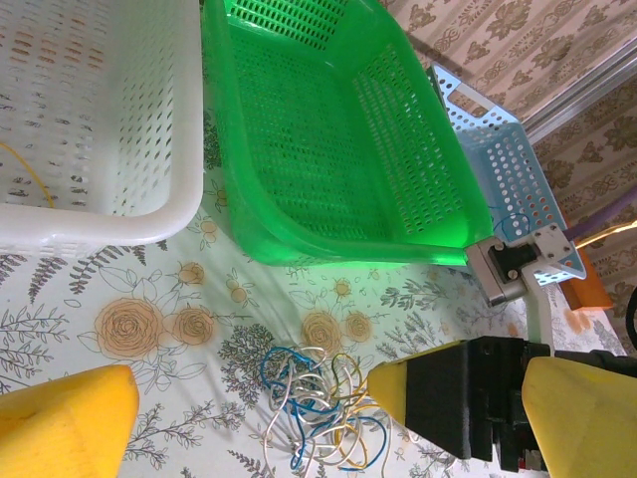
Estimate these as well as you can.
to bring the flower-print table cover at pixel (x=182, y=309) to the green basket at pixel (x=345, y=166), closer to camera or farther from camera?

farther

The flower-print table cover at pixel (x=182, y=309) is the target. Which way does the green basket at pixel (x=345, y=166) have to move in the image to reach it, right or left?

left

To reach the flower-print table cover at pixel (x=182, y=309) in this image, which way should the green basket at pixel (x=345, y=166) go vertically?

down

